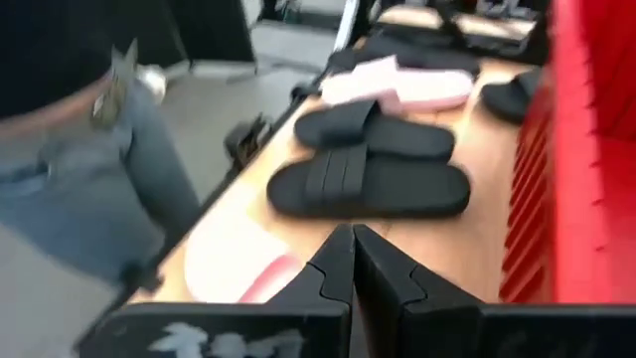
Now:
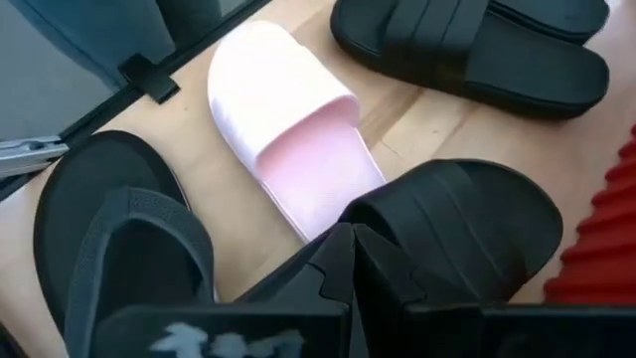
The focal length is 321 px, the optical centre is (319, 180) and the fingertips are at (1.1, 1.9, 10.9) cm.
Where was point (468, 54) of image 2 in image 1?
[363, 192]
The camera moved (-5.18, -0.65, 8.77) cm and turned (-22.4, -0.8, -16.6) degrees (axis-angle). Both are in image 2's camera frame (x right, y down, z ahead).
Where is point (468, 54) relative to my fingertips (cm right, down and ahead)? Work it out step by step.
In image 1: (363, 192)
Lens distortion: small
Corrected for the turn = (363, 192) rotated by (22.4, 0.8, 16.6) degrees = (384, 77)
Shift in x = 384 - 468 = -84 px
Pixels from centre = 384 - 319 = 65 px
Depth = (focal length * move right - pixels from centre * move ahead) / shift = (321 * (-5.18) - 65 * 8.77) / (-84) = (-1662.78 - 570.05) / (-84) = -2232.83 / (-84) = 26.6 cm
Right of the camera: about 12.4 cm
Down from the camera: about -10.6 cm
From the fingertips = (right, down, depth) - fingertips = (12.4, -10.6, 26.6) - (1.1, 1.9, 10.9) = (11.3, -12.5, 15.7) cm
Between the fingers? no
